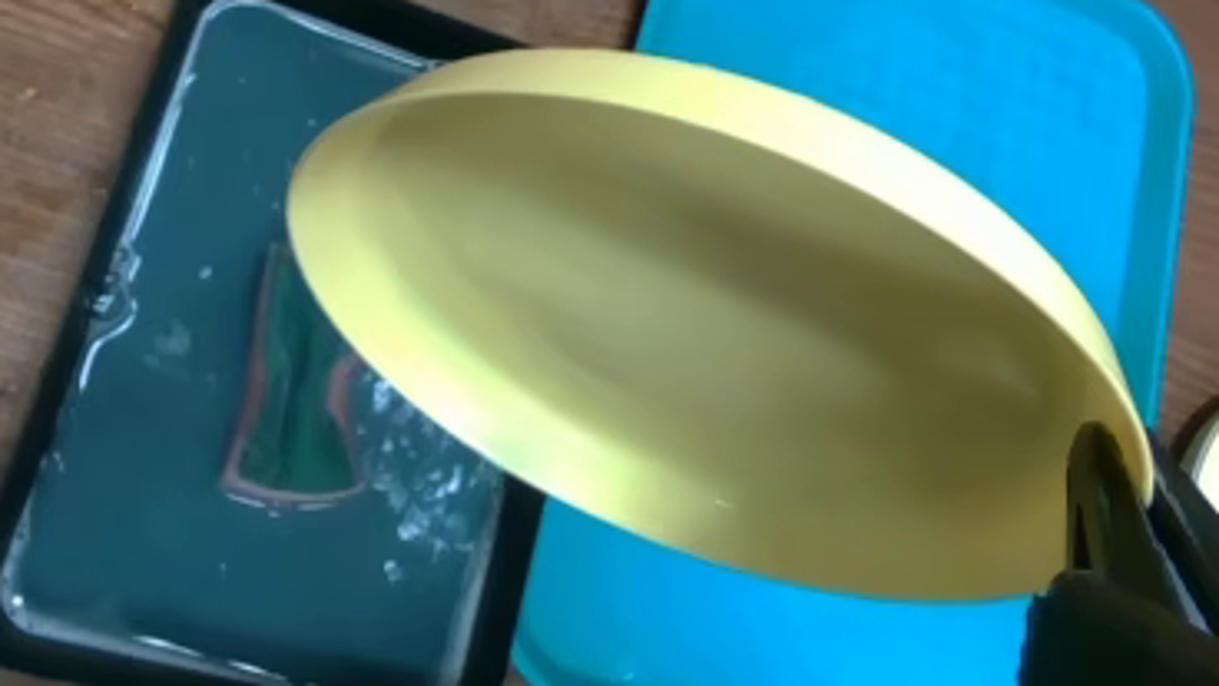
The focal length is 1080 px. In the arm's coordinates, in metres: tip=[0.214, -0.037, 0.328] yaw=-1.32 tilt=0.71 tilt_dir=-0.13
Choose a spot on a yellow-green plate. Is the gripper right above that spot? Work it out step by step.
Yellow-green plate: at (703, 316)
Where the gripper would land: (235, 492)
Offset right in the image: about 0.087 m
Offset up in the image: about 0.046 m
Image right, in the arm's axes = (cos(yaw), sin(yaw)) = (cos(-1.32), sin(-1.32)) = (0.248, -0.969)
Image up, in the arm's axes = (-sin(yaw), cos(yaw)) = (0.969, 0.248)
Move = offset right * image right + offset up * image up = 0.087 * (0.248, -0.969) + 0.046 * (0.969, 0.248) = (0.066, -0.073) m
Goal = tip + move = (0.214, -0.037) + (0.066, -0.073) = (0.280, -0.110) m
Length of the move = sqrt(0.066^2 + (-0.073)^2) = 0.098 m
Lined up (within 0.02 m)? 0.098 >= 0.02, so no
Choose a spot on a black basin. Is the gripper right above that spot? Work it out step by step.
Black basin: at (160, 465)
Where the gripper would land: (235, 492)
Offset right in the image: about -0.027 m
Offset up in the image: about 0.010 m
Image right, in the arm's axes = (cos(yaw), sin(yaw)) = (cos(-1.32), sin(-1.32)) = (0.248, -0.969)
Image up, in the arm's axes = (-sin(yaw), cos(yaw)) = (0.969, 0.248)
Move = offset right * image right + offset up * image up = -0.027 * (0.248, -0.969) + 0.010 * (0.969, 0.248) = (0.003, 0.029) m
Goal = tip + move = (0.214, -0.037) + (0.003, 0.029) = (0.217, -0.008) m
Length of the move = sqrt(0.003^2 + 0.029^2) = 0.029 m
Lined up (within 0.02 m)? 0.029 >= 0.02, so no
